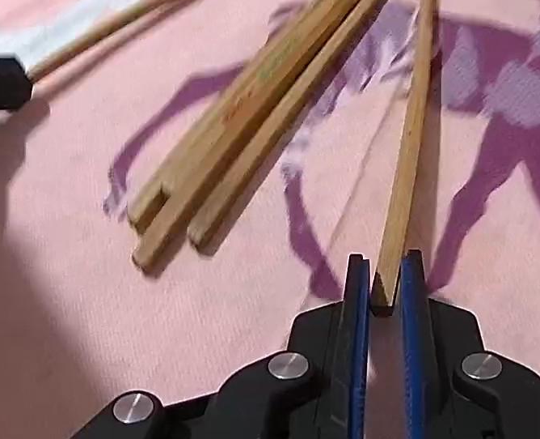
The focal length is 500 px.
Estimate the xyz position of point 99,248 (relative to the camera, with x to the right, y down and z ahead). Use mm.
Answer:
(-56, 11, 156)

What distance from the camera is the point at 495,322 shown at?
0.121 meters

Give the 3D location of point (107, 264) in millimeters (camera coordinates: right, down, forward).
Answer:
(-52, 15, 153)

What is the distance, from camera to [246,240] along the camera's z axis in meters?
0.149

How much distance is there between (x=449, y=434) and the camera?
0.221 ft

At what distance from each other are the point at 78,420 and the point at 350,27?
171 mm

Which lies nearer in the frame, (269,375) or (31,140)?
(269,375)

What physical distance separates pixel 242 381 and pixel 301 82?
0.122 meters

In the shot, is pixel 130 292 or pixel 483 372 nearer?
pixel 483 372

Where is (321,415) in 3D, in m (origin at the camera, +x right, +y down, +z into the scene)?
(0.007, 0.032, 0.075)

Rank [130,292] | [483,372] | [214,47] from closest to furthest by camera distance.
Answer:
[483,372], [130,292], [214,47]

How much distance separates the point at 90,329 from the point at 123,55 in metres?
0.122

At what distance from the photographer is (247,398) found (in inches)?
2.98

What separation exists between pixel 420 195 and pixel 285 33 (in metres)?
0.089

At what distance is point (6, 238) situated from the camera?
16.5 centimetres

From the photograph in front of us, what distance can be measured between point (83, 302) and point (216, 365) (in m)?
0.048

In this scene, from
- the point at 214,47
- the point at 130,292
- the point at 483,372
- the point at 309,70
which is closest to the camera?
the point at 483,372

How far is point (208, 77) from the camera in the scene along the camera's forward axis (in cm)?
18.9

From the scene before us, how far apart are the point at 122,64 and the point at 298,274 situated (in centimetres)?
12.5

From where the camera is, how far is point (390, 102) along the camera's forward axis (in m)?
0.166

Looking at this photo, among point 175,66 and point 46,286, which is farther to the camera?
point 175,66

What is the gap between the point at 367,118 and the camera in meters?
0.165

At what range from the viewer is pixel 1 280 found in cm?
15.6
